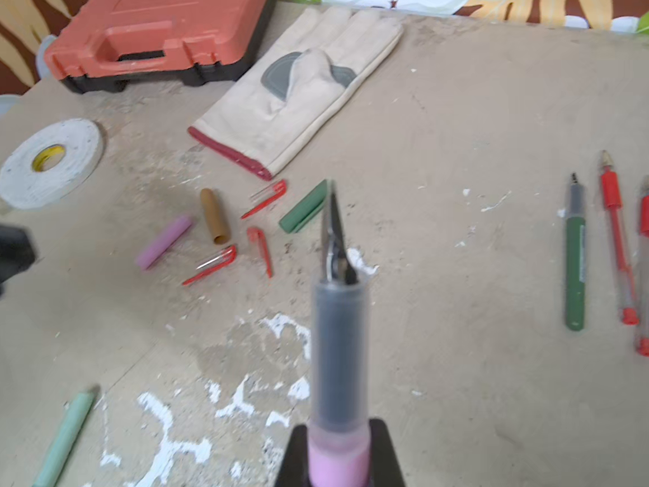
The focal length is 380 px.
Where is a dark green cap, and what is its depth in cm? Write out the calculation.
Pixel: (303, 206)
Edge pixels: (283, 231), (327, 190)
Apparent span = √((327 − 283)² + (231 − 190)²) = 60 px
Actual span ≈ 5.2 cm
Depth = focal length × actual span / apparent span = 380 × 5.2 / 60 = 32.9 cm
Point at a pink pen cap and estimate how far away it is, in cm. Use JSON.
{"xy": [164, 243], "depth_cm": 33.9}
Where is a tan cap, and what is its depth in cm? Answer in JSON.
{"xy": [214, 214], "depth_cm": 33.8}
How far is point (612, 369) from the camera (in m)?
0.231
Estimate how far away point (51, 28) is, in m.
0.594
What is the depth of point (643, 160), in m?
0.302
